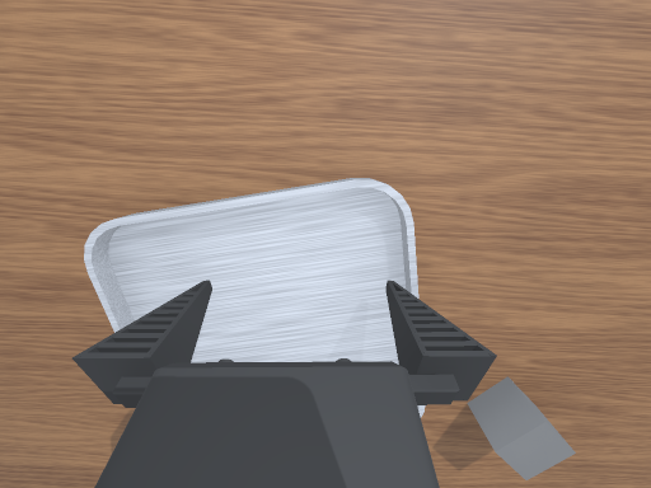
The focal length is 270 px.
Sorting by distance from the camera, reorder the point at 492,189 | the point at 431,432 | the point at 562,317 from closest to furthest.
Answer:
the point at 492,189
the point at 562,317
the point at 431,432

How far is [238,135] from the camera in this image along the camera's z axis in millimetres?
132

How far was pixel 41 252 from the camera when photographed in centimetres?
15.0

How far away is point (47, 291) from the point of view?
0.16 meters

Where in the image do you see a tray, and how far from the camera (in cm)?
(267, 270), 14.9 cm

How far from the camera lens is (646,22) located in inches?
4.62

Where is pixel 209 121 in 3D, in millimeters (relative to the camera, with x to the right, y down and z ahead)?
(-56, -59, 130)

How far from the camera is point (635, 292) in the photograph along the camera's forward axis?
0.15 metres

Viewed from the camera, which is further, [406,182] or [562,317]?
[562,317]

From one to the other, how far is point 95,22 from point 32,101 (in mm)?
49

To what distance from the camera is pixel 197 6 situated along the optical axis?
11.7cm

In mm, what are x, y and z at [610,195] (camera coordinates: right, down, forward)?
(146, -25, 139)

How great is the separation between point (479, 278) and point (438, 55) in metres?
0.12

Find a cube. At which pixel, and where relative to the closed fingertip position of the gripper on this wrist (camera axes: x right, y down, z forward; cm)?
(519, 430), offset (11.9, 8.2, 1.5)

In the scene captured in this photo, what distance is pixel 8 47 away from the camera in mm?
122

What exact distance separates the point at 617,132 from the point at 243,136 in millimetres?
180

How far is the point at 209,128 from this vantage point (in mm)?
131

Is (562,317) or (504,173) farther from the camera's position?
(562,317)

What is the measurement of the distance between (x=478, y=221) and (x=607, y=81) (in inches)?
3.18
